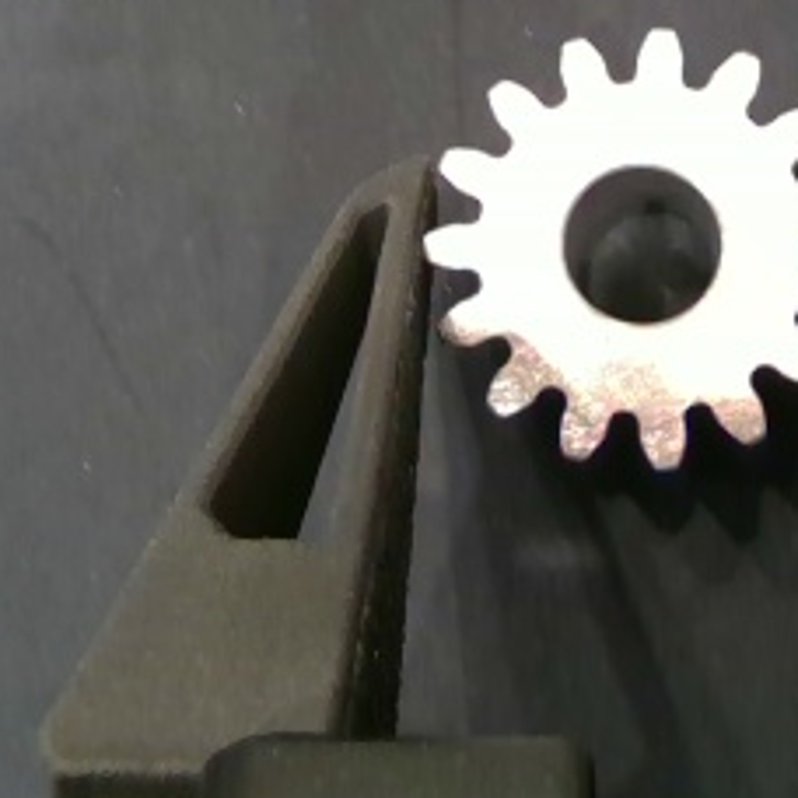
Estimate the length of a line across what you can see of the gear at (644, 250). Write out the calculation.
Actual span ≈ 4.1 cm
Endpoints: (637, 58), (653, 464)
Span in pixels = √((653 − 637)² + (464 − 58)²) = 406 px
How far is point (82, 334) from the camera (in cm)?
13.7
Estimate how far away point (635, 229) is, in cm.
12.9
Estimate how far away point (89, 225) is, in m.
0.139
